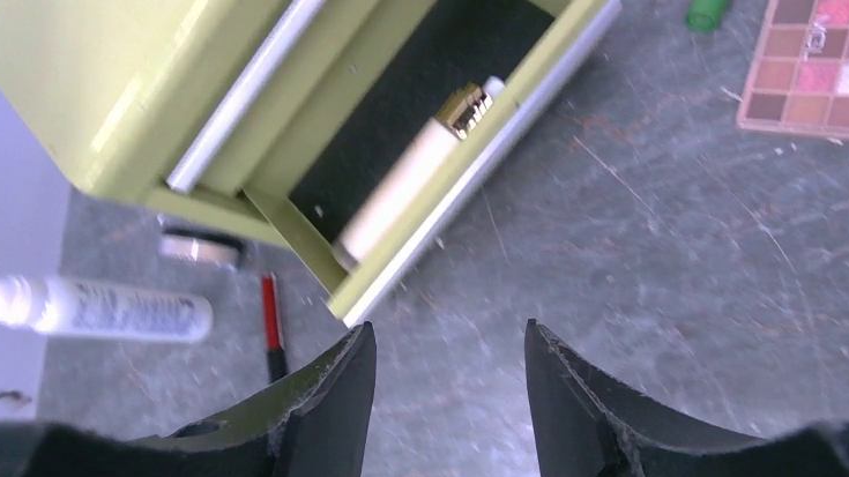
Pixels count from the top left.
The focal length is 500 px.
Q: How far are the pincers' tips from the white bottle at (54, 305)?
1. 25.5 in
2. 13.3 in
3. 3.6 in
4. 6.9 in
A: 2
